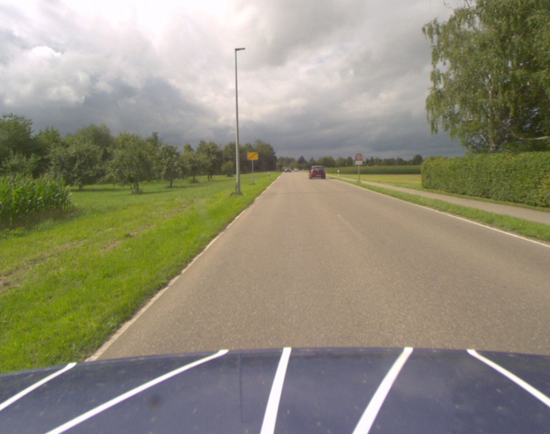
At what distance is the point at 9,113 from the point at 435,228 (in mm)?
62964

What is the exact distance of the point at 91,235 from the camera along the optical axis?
10693 mm

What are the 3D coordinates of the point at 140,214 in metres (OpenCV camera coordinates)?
(-5.29, -0.18, 14.49)

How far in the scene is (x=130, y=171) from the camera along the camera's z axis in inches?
1216

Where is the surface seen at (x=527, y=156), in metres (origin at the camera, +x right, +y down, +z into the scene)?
(11.53, -2.78, 15.67)

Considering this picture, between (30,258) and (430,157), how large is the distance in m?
25.9

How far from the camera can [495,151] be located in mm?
21933

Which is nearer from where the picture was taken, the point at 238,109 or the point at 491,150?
the point at 238,109

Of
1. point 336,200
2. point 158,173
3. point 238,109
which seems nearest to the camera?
point 336,200

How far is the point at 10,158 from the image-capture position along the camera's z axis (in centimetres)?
5078

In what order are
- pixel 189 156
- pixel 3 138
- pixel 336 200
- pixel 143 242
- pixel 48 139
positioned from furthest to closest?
1. pixel 48 139
2. pixel 3 138
3. pixel 189 156
4. pixel 336 200
5. pixel 143 242

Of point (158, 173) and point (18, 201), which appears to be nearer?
point (18, 201)

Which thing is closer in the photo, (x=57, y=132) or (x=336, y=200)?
(x=336, y=200)

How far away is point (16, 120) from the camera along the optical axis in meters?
52.6

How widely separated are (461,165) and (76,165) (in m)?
37.0

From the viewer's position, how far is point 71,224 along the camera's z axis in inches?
519

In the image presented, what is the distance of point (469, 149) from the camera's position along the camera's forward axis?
24.4 metres

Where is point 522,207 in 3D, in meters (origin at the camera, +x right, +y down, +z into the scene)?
(11.03, -0.49, 15.61)

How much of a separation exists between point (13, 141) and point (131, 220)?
52.4 metres

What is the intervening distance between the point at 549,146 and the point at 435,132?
7056 millimetres

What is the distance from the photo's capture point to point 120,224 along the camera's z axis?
1215cm

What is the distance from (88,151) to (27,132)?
2154 centimetres

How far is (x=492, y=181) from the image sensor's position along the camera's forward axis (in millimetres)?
18313
